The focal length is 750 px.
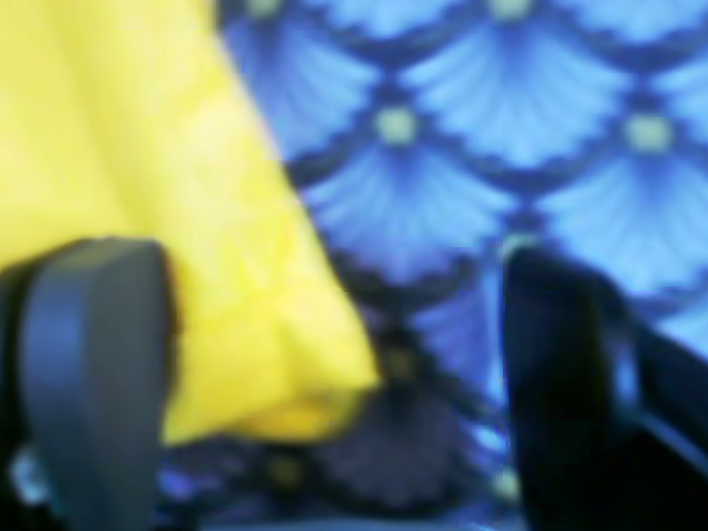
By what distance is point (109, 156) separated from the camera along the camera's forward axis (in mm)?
129

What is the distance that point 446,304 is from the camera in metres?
0.127

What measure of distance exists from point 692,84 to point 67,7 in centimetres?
10.2

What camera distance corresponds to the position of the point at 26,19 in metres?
0.130

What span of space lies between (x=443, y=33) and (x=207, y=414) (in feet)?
0.241

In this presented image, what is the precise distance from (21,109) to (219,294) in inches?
1.92

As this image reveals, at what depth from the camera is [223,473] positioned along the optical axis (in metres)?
0.129

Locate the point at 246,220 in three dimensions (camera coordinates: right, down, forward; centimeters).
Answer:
(-1.8, -0.7, 12.3)

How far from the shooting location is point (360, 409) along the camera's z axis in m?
0.128

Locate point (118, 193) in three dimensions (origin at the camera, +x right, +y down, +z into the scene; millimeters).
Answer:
(-41, -12, 129)

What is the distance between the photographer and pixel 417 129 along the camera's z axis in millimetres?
126

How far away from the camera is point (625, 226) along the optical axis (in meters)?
0.124

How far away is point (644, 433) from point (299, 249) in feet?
0.210

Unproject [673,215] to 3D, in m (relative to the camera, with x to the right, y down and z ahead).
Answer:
(0.052, -0.008, 0.124)

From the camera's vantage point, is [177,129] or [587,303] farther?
[177,129]

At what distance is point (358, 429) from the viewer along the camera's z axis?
0.420 ft

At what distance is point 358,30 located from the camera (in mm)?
126

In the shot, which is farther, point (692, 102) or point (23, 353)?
point (692, 102)

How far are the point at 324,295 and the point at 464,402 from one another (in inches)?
1.21

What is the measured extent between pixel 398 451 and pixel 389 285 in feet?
0.095

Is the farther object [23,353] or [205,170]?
[205,170]
